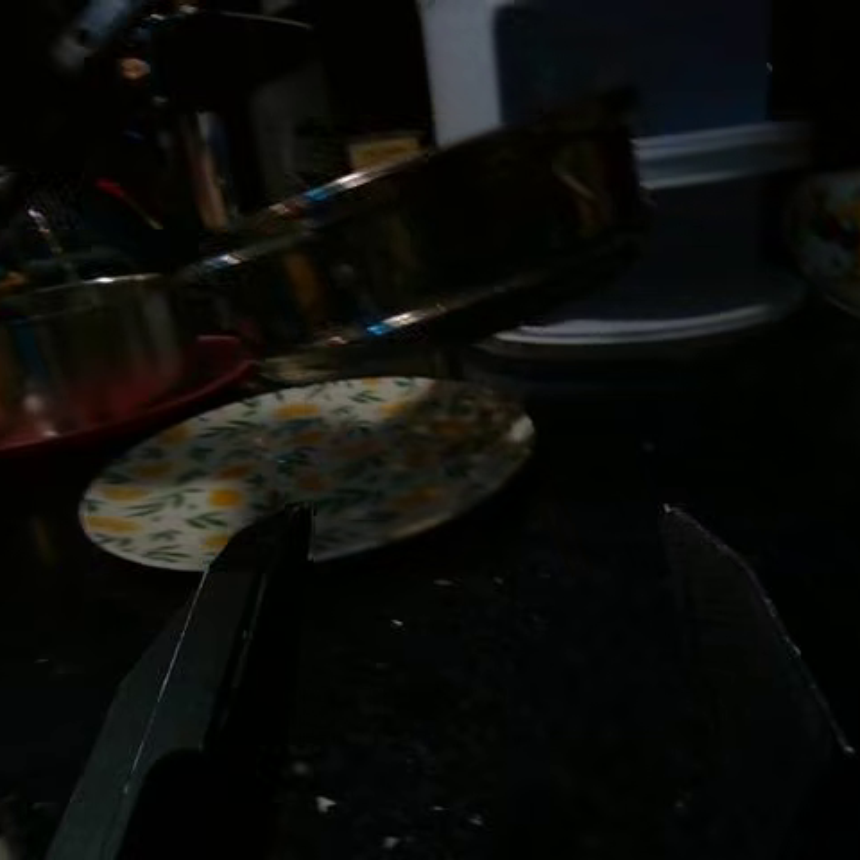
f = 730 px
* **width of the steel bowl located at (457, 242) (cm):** 5.0
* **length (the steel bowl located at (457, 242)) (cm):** 13.1
